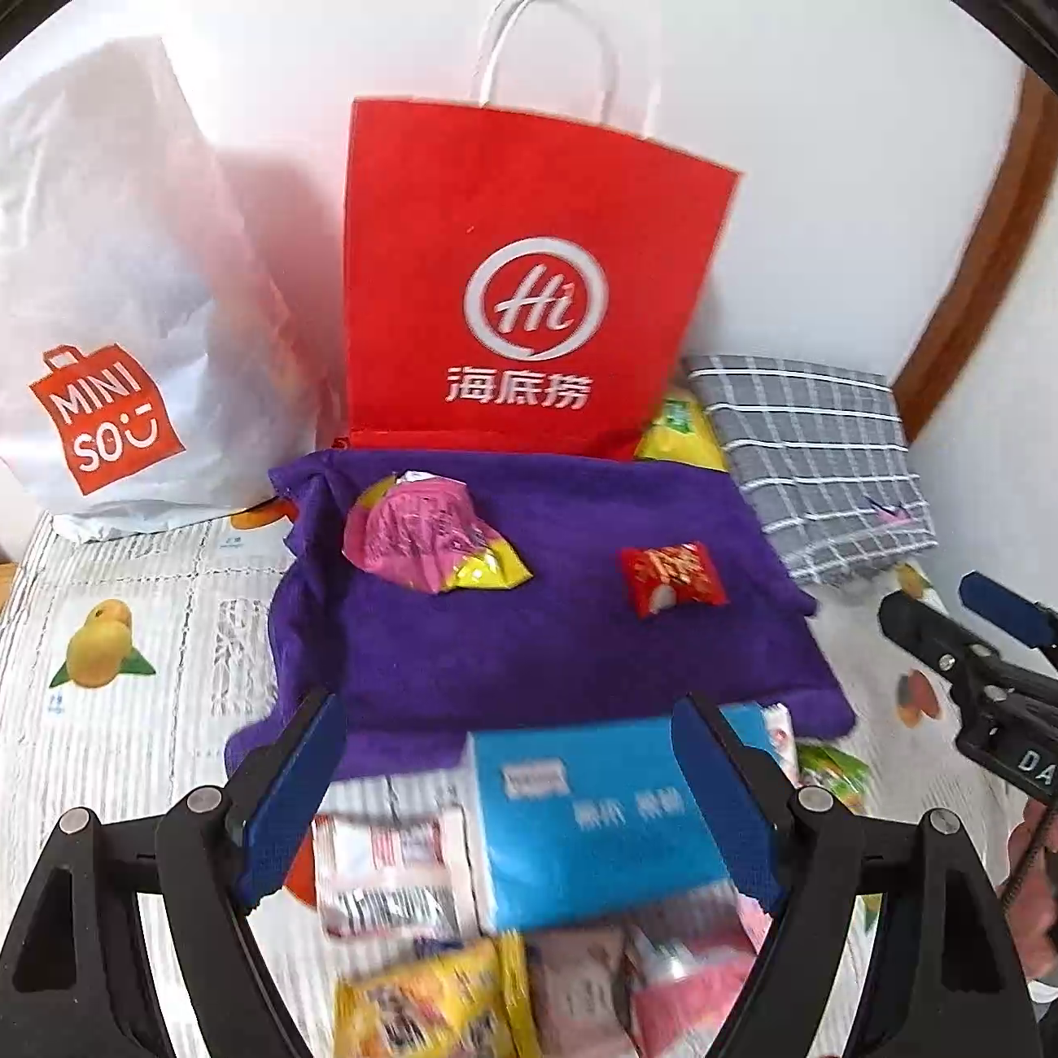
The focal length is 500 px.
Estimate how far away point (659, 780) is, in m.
0.197
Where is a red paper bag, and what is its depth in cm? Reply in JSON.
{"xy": [526, 277], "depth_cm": 25.1}
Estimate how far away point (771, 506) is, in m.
0.365
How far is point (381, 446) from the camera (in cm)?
33.3
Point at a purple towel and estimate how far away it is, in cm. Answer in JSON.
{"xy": [551, 636], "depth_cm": 30.3}
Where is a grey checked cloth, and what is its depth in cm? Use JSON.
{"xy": [819, 456], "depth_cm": 42.5}
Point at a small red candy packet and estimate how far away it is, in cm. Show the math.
Position in the image: (673, 576)
Edge pixels: (668, 546), (678, 606)
Size in the image = √((678 − 668)² + (606 − 546)²) = 61 px
True size ≈ 4.2 cm
Distance = focal length × true size ÷ size in the image = 500 × 4.2 ÷ 61 = 34.4 cm
